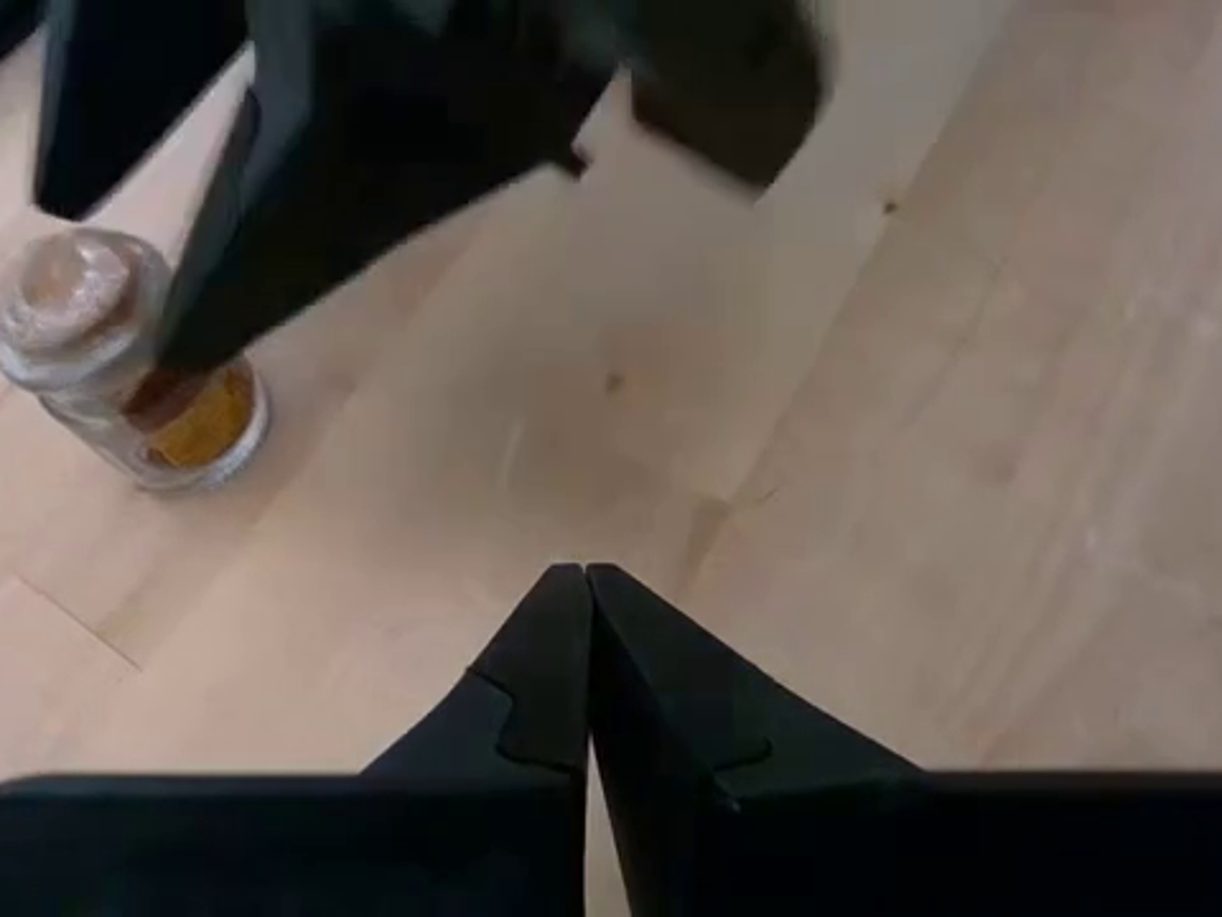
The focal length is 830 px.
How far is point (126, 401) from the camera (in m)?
0.166
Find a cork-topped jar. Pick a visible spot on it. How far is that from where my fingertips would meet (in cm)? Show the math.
Where the fingertips would meet: pixel (572, 611), depth ≈ 11.0 cm
Cork-topped jar: pixel (174, 424), depth ≈ 17.7 cm
Forward = object depth − fingertip depth = 17.7 − 11.0 = 6.7 cm
Right of the fingertips ≈ -7.9 cm
Down from the fingertips ≈ -2.8 cm
Straight-line distance = √(forward² + right² + down²) = √(6.7² + (-7.9)² + (-2.8)²) = 10.7 cm
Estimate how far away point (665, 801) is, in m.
0.066
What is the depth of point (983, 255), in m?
0.193
